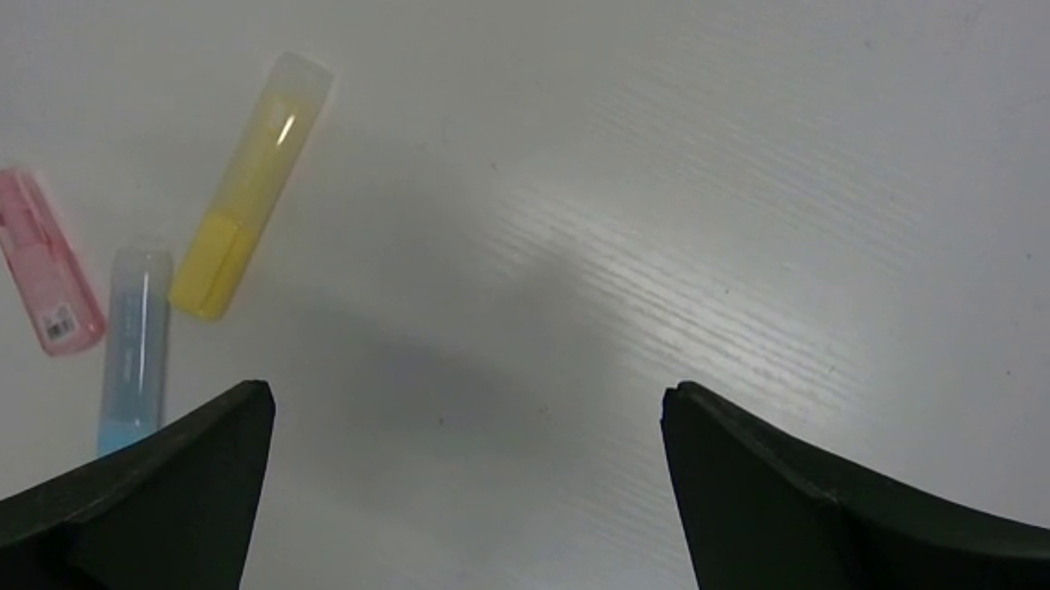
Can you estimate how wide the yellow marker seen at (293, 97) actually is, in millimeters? 23 mm or so.
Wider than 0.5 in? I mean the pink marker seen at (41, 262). Yes.
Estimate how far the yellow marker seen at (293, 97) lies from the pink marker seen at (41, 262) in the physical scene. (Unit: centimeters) Estimated: 12.9 cm.
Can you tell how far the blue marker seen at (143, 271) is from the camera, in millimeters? That's 305 mm.
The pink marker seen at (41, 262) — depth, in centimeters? The depth is 30.4 cm.
